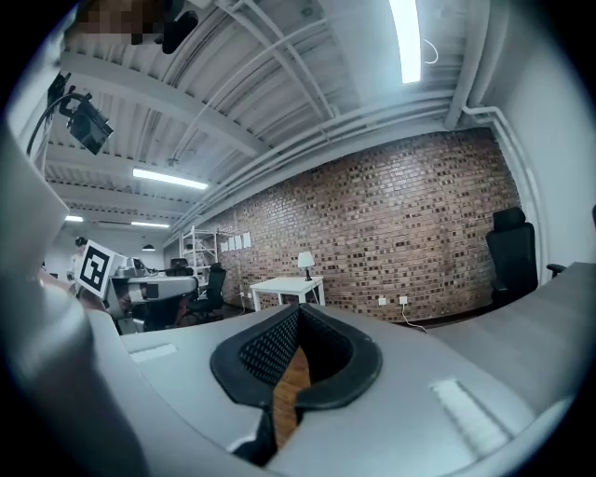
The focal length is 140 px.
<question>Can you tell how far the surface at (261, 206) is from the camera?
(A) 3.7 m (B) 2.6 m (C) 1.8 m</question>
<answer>B</answer>
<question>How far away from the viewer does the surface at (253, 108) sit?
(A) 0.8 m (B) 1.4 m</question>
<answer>B</answer>
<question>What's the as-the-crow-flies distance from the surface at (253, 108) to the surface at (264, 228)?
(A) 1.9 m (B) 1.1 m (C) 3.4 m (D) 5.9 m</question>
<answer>A</answer>
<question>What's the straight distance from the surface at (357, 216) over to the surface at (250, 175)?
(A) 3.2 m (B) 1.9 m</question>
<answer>B</answer>
